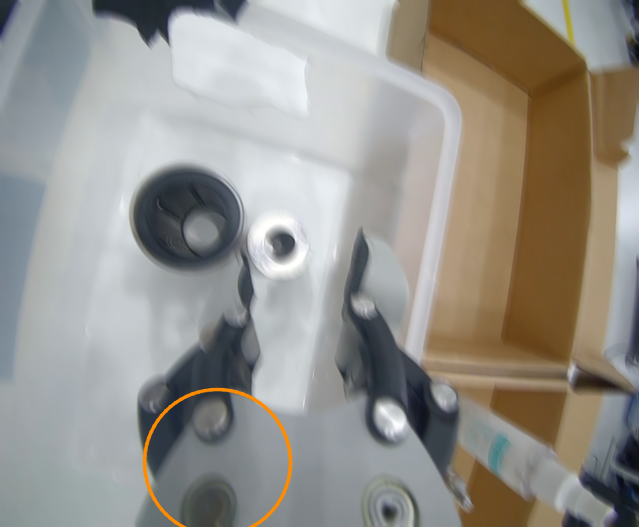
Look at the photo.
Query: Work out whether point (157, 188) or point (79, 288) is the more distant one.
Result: Point (79, 288) is further.
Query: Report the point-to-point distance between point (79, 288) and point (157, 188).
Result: Approximately 114 mm.
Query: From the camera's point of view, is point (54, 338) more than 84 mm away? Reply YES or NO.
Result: YES.
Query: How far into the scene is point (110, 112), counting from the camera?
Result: Its depth is about 163 mm.
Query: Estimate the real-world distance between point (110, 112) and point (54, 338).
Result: That's roughly 164 mm.
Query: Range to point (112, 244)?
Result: Around 165 mm.
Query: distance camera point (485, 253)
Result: I'd estimate 251 mm.
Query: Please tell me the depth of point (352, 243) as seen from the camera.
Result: 201 mm or so.
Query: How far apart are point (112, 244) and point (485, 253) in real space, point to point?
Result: I get 341 mm.
